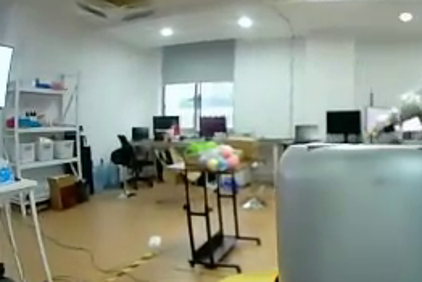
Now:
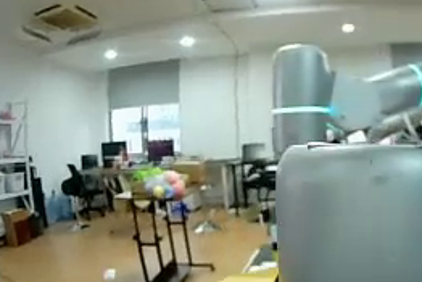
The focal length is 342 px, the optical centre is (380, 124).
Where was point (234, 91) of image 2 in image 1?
[289, 72]
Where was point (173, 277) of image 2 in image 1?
[218, 248]
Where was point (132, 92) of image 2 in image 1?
[187, 69]
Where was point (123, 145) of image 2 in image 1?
[175, 120]
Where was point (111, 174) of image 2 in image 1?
[162, 147]
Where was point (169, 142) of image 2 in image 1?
[222, 119]
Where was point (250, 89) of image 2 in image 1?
[306, 71]
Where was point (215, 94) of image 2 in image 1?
[270, 74]
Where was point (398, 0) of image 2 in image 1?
out of view
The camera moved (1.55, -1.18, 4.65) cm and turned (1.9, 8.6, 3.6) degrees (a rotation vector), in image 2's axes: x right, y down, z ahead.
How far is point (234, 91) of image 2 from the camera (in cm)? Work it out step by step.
Match in image 1: (289, 72)
Lens distortion: too large to triangulate
Depth ≈ 503.0 cm
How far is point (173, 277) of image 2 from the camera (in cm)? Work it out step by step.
Match in image 1: (218, 248)
Lens distortion: too large to triangulate
Depth ≈ 205.5 cm
